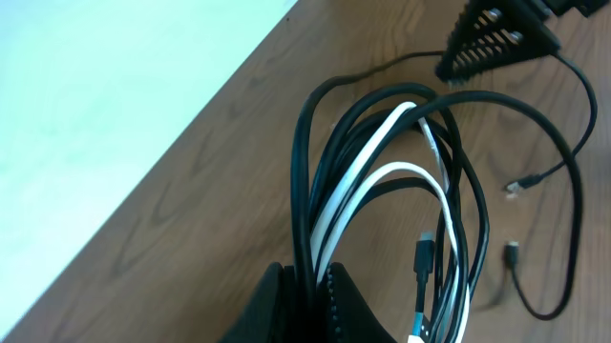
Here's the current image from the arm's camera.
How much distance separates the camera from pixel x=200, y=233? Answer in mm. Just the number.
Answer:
457
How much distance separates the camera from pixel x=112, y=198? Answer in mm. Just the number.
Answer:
531
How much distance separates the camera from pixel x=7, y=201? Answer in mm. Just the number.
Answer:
416
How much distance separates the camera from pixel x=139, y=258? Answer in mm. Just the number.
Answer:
462
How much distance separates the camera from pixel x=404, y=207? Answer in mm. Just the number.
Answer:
391
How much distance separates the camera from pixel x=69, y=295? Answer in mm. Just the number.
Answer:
458
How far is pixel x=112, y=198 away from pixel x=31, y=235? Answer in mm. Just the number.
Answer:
117
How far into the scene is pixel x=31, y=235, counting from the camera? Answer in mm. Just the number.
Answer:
446
